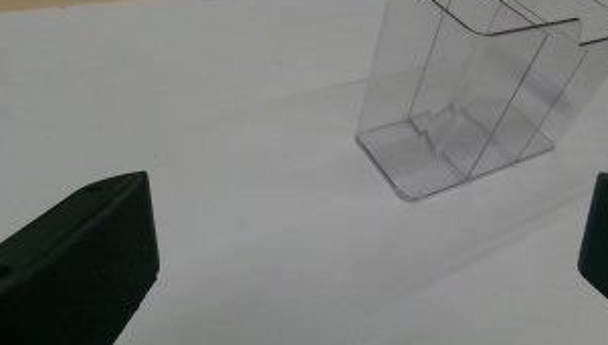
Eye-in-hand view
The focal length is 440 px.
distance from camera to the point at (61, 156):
0.24 m
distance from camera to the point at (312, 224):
0.22 m
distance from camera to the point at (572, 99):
0.23 m
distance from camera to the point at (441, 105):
0.19 m
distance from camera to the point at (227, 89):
0.29 m
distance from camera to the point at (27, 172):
0.23 m
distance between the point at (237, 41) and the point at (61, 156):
0.15 m
